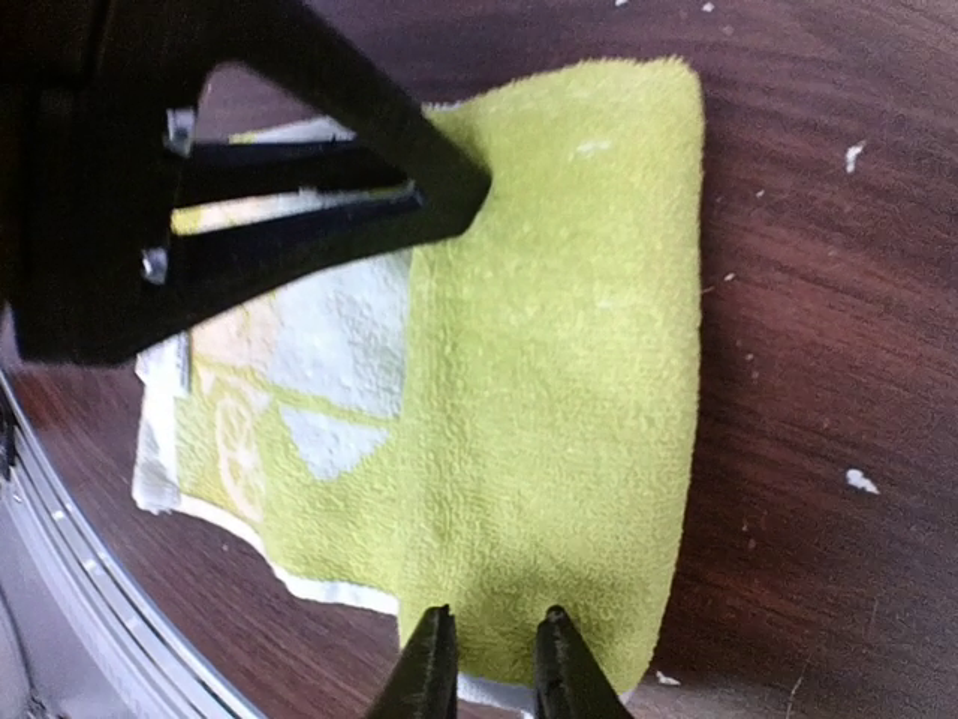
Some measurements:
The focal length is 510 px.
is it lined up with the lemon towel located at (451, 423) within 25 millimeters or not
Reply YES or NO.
NO

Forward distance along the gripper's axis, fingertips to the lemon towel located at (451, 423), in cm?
The lemon towel located at (451, 423): 2.4 centimeters.

